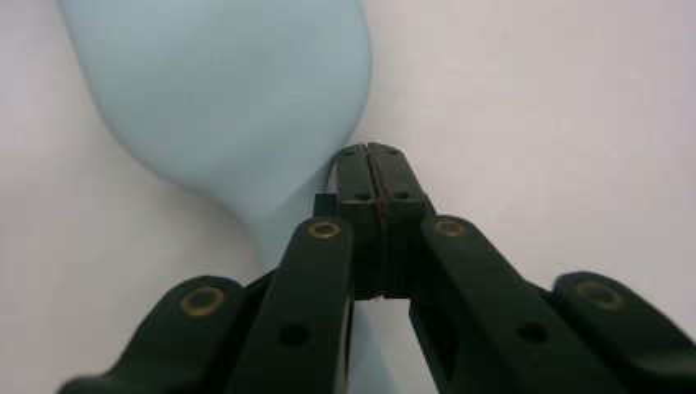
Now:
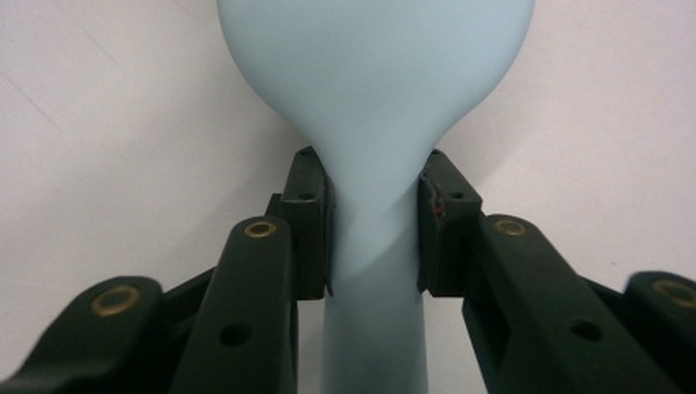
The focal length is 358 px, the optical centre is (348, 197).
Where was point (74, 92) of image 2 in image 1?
out of view
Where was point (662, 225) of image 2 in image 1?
[581, 243]
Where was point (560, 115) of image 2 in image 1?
[485, 129]
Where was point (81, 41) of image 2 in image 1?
out of view
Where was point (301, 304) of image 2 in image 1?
hidden
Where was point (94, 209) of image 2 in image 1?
out of view
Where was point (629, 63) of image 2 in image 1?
[557, 76]
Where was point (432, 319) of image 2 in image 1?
hidden
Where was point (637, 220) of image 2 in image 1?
[557, 238]
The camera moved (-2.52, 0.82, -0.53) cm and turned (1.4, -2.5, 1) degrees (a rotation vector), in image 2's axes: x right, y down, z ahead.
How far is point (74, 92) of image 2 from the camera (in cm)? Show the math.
Match in image 1: out of view, so can't triangulate
Estimated depth ≈ 12.3 cm
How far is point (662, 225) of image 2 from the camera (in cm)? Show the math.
Match in image 1: (581, 243)
Lens distortion: small
With the camera's turn undone = (581, 243) rotated by (-1.4, 2.5, -1) degrees = (606, 249)
Parallax in x = 606 − 662 = -56 px
Pixels from centre = 606 − 348 = 258 px
Depth = (focal length × move right − pixels from centre × move ahead) ÷ parallax = (358 × (-2.52) − 258 × (-0.53)) ÷ (-56) = (-902.16 − (-136.74)) ÷ (-56) = -765.42 ÷ (-56) = 13.7 cm
